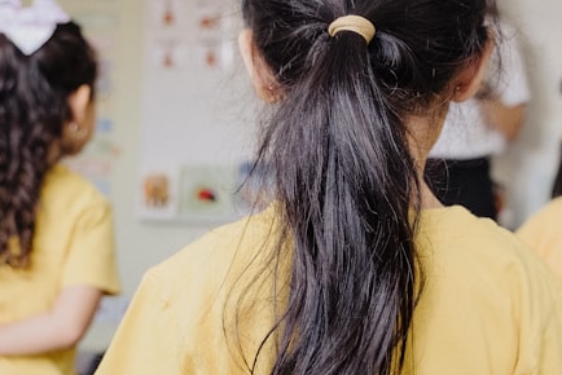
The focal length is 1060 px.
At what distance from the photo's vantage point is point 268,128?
0.86 meters

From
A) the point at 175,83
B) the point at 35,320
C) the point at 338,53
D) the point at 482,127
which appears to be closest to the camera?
the point at 338,53

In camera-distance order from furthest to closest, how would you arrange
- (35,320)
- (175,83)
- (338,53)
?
(175,83) > (35,320) > (338,53)

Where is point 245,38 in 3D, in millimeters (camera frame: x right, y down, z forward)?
(-31, -134, 944)

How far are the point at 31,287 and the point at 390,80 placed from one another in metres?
1.06

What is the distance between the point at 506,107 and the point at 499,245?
2.24 m

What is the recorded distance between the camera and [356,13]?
0.84 metres

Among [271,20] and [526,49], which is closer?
[271,20]

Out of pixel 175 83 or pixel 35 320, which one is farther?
pixel 175 83

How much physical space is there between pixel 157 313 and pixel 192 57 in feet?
9.09

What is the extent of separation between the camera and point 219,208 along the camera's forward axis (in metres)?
3.55

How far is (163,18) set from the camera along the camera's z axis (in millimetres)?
3613

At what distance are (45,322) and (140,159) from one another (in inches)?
76.9

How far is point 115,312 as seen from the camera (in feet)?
12.0

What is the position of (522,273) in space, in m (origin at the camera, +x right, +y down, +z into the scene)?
(0.20, 0.07, 0.87)

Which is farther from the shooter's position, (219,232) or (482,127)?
(482,127)

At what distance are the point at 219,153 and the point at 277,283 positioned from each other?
274cm

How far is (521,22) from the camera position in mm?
3221

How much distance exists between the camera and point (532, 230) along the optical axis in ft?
5.21

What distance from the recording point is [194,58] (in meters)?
3.59

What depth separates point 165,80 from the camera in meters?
3.62

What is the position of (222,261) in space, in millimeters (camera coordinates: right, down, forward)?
(-48, 61, 877)

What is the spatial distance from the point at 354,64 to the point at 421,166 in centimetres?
13
